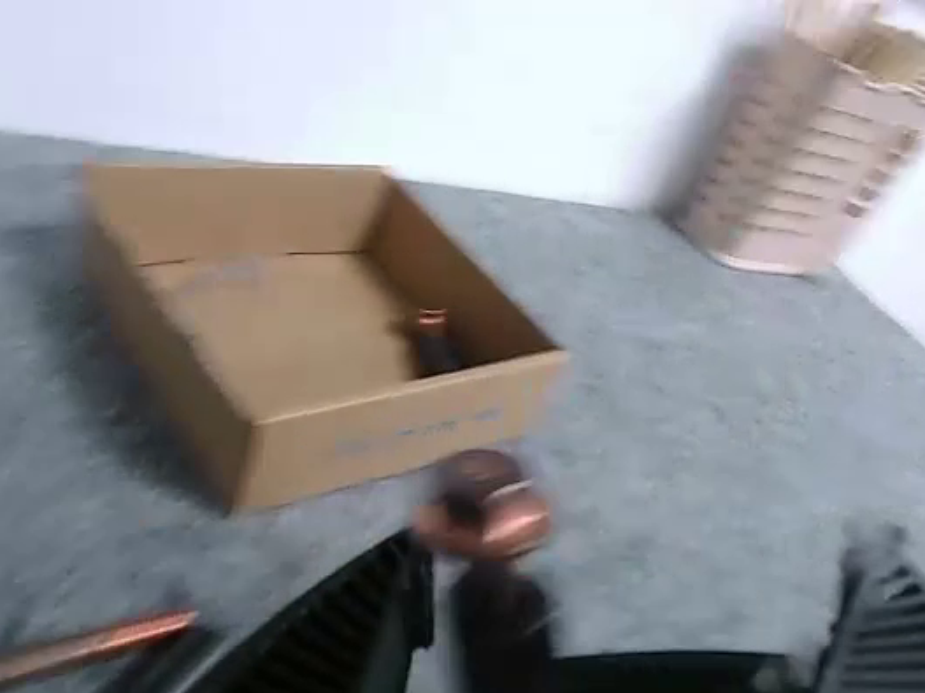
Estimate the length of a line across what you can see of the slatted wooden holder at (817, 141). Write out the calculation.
Physical size ≈ 13.4 cm
Edges: (744, 95), (883, 191)
Size in pixels = √((883 - 744)² + (191 - 95)²) = 169 px
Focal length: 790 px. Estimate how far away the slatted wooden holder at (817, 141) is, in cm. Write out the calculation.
Distance = focal length · physical size / size in pixels = 790 · 13.4 / 169 = 62.6 cm
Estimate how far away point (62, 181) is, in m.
0.367
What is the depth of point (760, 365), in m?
0.499
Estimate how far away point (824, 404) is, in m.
0.490
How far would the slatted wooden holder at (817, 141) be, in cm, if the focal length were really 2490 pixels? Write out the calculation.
Distance = focal length · physical size / size in pixels = 2490 · 13.4 / 169 = 197.4 cm
